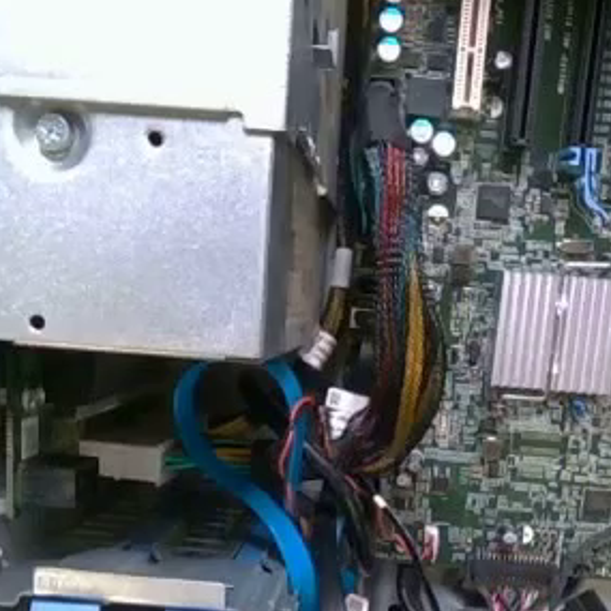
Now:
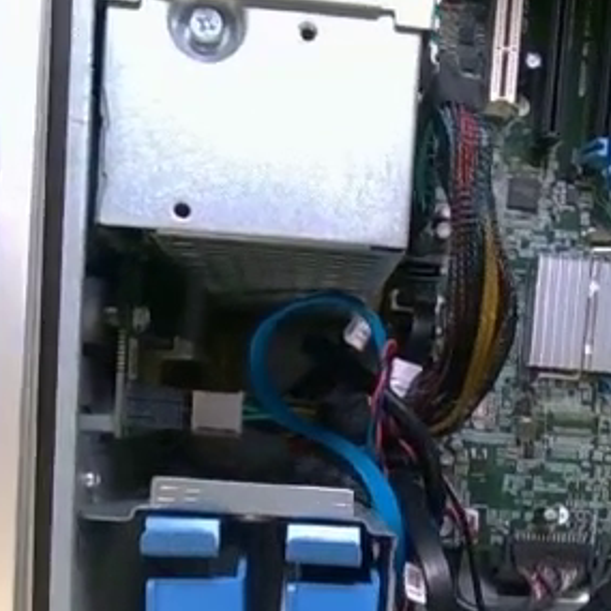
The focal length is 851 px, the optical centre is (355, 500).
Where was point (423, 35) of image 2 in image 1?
[274, 136]
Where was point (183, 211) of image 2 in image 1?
[38, 323]
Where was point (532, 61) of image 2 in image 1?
[502, 60]
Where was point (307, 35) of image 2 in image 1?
[155, 140]
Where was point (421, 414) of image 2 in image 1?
[352, 459]
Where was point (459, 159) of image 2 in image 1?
[384, 202]
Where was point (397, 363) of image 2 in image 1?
[341, 396]
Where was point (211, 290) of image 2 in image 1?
hidden
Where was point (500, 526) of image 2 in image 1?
[463, 543]
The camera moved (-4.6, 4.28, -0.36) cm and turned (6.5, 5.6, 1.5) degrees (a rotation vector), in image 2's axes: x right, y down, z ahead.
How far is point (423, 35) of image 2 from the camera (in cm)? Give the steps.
Same point in image 1: (274, 136)
Lens distortion: small
With the camera's turn undone = (274, 136) rotated by (-6.5, -5.6, -1.5) degrees = (186, 244)
Parallax in x = 186 - 423 = -237 px
Pixels from centre = 186 - 355 = -169 px
Depth = (focal length * move right - pixels from centre * move ahead) / parallax = (851 * (-4.6) - (-169) * (-0.36)) / (-237) = (-3914.6 - 60.84) / (-237) = -3975.44 / (-237) = 16.8 cm
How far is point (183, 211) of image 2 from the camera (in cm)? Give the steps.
Same point in image 1: (38, 323)
Lens distortion: small
With the camera's turn undone = (38, 323) rotated by (-6.5, -5.6, -1.5) degrees = (-58, 426)
Parallax in x = -58 - 183 = -241 px
Pixels from centre = -58 - 355 = -413 px
Depth = (focal length * move right - pixels from centre * move ahead) / parallax = (851 * (-4.6) - (-413) * (-0.36)) / (-241) = (-3914.6 - 148.68) / (-241) = -4063.28 / (-241) = 16.9 cm
